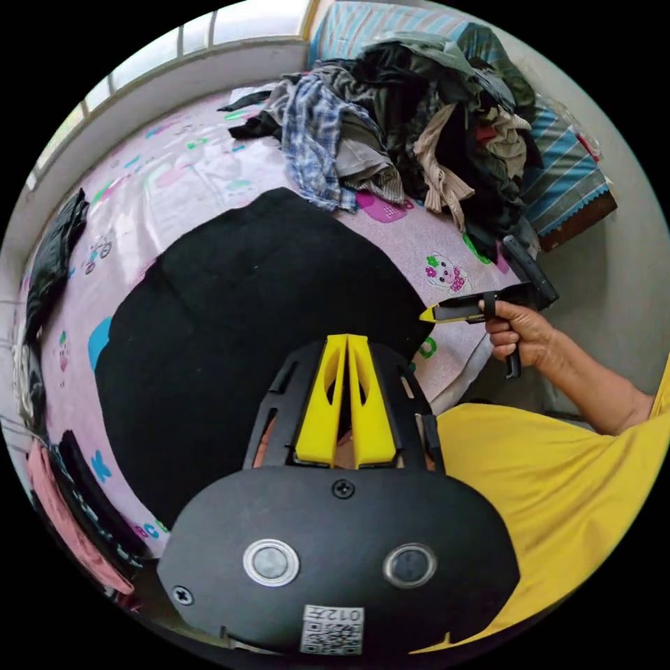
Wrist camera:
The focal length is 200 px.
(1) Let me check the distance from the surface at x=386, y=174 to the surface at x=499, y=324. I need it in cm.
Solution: 51.5 cm
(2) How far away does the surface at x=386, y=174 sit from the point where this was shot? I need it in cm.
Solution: 43.9 cm
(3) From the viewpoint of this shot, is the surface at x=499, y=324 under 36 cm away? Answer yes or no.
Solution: Yes
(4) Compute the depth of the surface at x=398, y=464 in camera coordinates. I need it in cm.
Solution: 6.1 cm
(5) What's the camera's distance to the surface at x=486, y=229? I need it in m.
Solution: 0.516 m
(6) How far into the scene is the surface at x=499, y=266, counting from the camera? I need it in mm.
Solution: 537 mm
